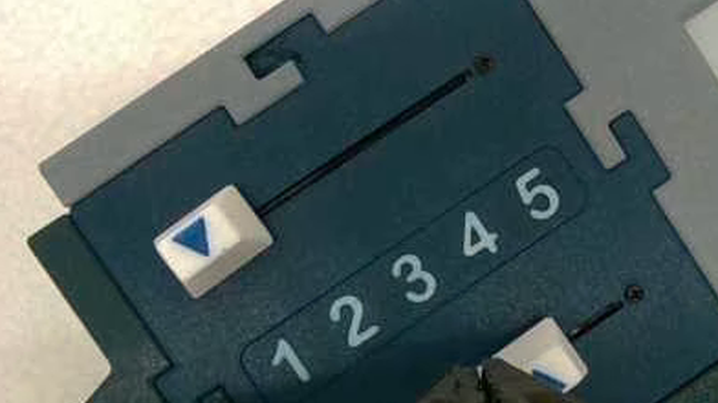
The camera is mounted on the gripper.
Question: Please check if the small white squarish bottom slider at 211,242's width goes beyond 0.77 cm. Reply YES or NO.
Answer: YES

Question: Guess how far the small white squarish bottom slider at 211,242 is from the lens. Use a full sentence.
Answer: Looking through the camera, the small white squarish bottom slider at 211,242 is about 14.3 cm away.

